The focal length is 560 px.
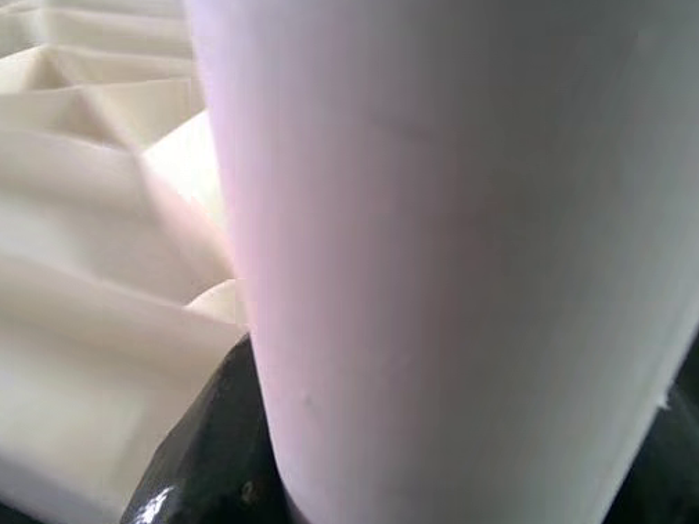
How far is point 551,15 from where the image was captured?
39mm

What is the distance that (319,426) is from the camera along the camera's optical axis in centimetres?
5.4

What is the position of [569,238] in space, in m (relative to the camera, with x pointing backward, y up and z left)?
(-0.048, 0.002, -0.019)

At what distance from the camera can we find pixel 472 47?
1.62 inches

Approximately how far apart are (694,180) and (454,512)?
0.04 meters

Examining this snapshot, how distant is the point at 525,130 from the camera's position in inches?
1.70

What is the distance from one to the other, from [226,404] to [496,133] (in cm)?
4.2

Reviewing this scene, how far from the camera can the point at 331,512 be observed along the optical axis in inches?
2.22

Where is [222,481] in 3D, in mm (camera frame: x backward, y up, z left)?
(-57, -22, 13)

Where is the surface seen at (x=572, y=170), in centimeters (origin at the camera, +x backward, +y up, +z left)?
(-4.5, 0.7, -1.8)

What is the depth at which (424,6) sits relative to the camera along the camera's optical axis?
0.134 ft

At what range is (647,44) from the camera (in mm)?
40

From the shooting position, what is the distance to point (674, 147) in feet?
0.15

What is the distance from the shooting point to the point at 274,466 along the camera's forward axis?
0.06 metres

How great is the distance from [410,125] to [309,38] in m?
0.01

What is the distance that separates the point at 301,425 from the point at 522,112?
0.116 ft

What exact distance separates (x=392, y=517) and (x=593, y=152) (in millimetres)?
38
